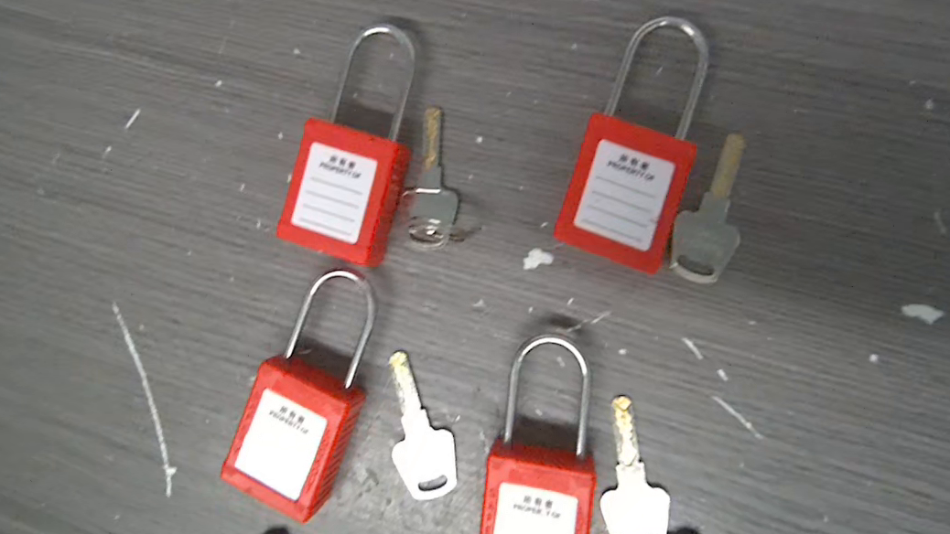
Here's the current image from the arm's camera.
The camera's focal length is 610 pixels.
To shove the red padlock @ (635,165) toward the middle of the image, which side of it do you press on, right or left?
a) right
b) left
Answer:
a
Relative to the small silver key @ (702,244), is the camera's pointing error a leftward one?
a) yes
b) no
Answer:
a
